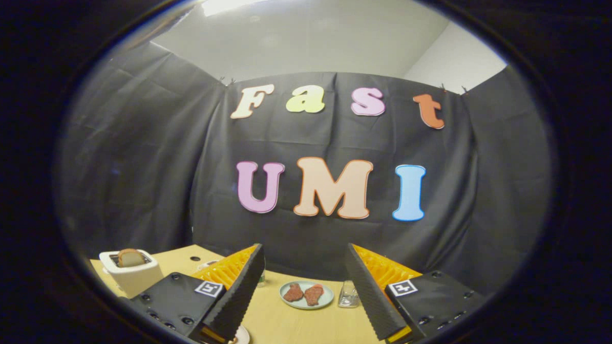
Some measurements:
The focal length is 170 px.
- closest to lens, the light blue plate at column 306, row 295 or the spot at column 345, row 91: the light blue plate at column 306, row 295
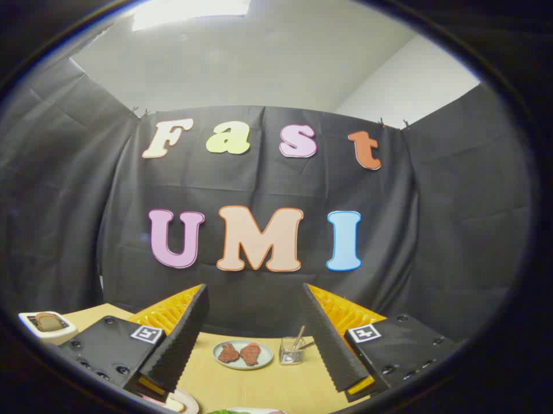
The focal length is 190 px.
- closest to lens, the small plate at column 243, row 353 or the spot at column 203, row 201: the small plate at column 243, row 353
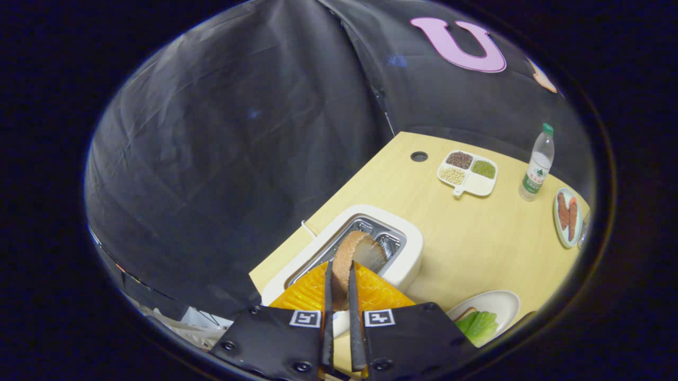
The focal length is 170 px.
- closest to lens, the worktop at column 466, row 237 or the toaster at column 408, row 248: the toaster
